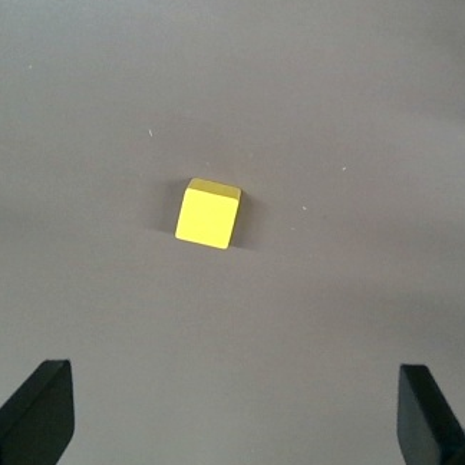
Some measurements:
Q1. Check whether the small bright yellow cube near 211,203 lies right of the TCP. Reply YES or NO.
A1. NO.

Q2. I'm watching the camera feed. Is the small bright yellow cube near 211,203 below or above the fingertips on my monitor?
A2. Above.

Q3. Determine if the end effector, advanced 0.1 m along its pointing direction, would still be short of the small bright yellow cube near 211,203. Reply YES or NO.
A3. YES.

